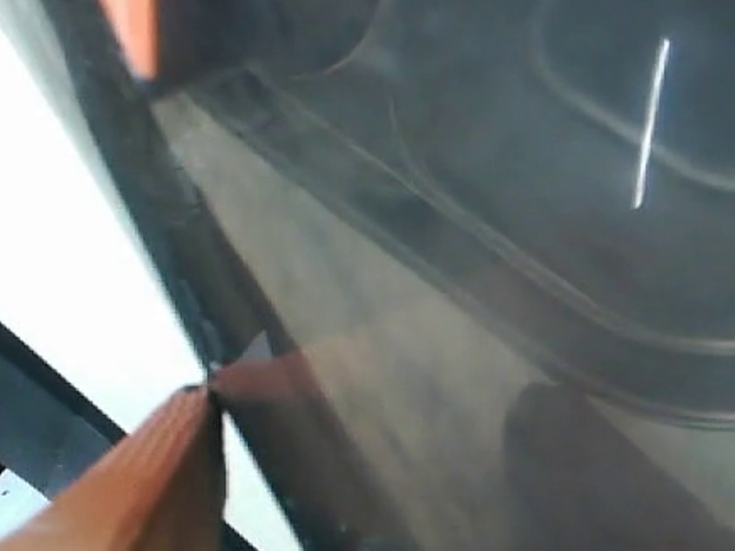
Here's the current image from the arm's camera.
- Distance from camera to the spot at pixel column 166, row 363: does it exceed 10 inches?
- Yes.
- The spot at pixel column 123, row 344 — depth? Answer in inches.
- 13.2 inches.
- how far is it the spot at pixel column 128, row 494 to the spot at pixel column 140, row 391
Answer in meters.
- 0.267 meters.
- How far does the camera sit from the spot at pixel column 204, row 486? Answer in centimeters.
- 10.5 centimeters.
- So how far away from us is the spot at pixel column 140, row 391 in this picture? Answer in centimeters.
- 34.4 centimeters.
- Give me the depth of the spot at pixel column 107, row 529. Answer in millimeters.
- 80 millimeters.
